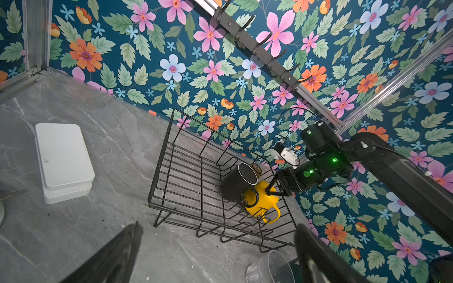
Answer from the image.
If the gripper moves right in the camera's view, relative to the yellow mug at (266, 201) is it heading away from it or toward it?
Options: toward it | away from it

toward it

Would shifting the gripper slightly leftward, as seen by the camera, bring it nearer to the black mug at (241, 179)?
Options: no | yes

no

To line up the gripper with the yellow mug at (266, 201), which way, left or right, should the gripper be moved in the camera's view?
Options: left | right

right

